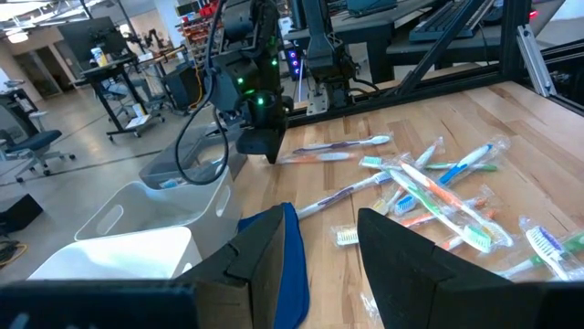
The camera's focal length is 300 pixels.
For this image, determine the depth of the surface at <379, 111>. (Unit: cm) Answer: 66.5 cm
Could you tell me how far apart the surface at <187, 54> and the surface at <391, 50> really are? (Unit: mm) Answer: 4669 mm
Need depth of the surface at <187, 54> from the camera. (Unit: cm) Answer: 479.5 cm
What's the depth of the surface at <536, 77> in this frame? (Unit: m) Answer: 0.554 m
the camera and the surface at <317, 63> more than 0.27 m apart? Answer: Yes
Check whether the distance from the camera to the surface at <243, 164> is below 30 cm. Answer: No
